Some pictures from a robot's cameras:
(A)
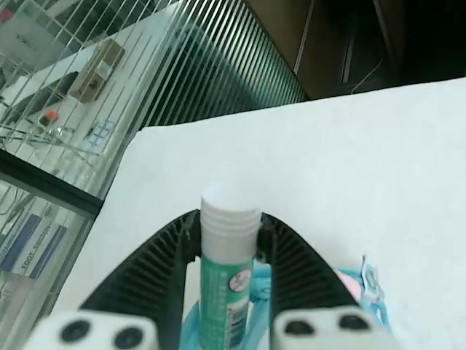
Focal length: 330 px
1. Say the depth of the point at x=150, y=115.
85.0cm
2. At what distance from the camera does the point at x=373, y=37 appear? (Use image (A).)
165.4cm
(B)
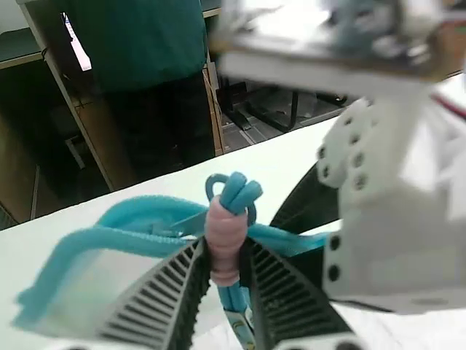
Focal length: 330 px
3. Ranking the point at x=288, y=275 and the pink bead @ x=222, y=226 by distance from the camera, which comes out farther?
The pink bead @ x=222, y=226
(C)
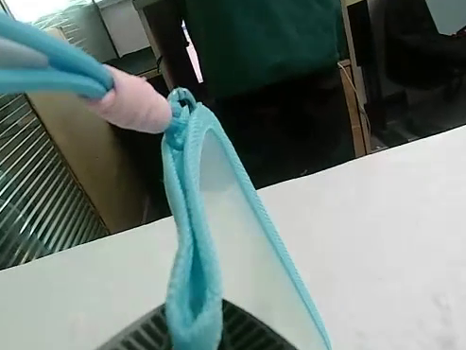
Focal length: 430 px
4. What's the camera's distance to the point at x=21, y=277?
42.8cm
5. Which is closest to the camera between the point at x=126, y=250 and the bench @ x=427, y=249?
The bench @ x=427, y=249
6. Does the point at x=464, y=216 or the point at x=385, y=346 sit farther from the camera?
The point at x=464, y=216
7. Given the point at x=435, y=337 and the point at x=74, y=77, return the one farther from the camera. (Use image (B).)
The point at x=74, y=77
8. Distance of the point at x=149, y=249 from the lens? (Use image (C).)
40.0cm
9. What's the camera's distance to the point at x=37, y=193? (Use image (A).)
59.7cm
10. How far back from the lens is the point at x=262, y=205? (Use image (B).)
47.8cm
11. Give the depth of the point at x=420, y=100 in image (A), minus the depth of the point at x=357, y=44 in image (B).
30.2cm
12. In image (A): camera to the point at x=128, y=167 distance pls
67.1cm
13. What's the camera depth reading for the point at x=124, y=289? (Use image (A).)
8.9cm
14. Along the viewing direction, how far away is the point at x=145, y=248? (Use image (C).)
40.4cm
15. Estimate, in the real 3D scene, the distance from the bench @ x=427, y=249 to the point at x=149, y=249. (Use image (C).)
23.8cm
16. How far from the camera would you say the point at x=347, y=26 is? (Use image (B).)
9.7cm
